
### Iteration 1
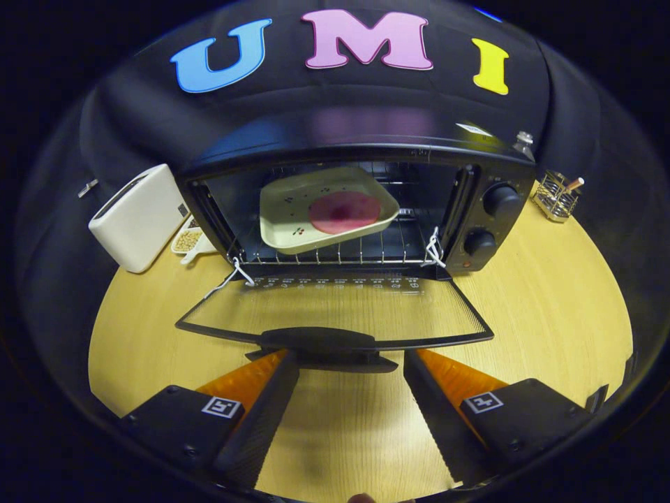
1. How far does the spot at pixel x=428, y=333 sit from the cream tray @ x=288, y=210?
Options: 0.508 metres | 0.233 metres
0.233 metres
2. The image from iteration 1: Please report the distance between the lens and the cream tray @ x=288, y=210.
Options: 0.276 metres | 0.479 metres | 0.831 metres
0.276 metres
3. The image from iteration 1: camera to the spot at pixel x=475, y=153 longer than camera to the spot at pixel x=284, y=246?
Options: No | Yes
No

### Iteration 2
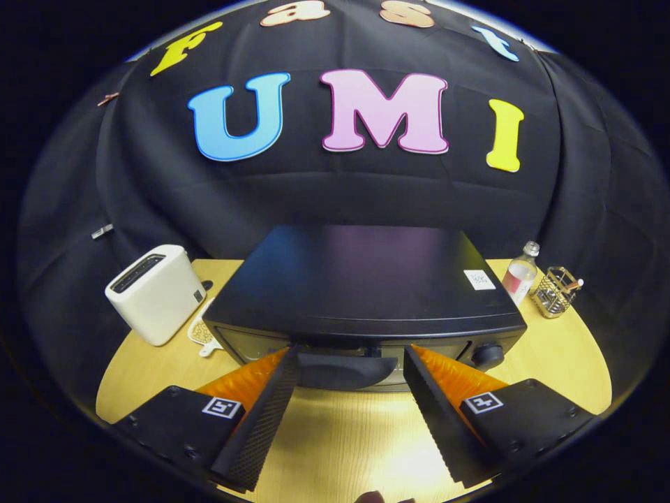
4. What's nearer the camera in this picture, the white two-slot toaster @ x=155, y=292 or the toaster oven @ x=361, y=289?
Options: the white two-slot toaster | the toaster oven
the toaster oven
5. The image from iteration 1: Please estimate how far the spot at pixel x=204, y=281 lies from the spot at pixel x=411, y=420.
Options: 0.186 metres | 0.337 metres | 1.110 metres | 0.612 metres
0.337 metres
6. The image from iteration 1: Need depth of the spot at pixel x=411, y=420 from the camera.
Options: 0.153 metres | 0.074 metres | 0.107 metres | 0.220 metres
0.153 metres
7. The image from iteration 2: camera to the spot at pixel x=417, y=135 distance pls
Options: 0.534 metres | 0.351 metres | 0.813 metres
0.534 metres
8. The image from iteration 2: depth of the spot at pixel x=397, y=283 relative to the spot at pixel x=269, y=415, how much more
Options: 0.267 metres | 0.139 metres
0.139 metres
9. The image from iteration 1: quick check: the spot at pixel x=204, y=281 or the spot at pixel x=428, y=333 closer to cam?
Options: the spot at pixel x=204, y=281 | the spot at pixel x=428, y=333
the spot at pixel x=428, y=333
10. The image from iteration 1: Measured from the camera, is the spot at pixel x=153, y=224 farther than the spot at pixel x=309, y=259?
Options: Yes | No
Yes
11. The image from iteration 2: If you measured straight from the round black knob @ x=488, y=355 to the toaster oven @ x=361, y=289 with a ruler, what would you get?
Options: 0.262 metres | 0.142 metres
0.142 metres
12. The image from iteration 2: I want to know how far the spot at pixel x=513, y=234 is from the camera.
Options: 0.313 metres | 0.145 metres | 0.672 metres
0.672 metres
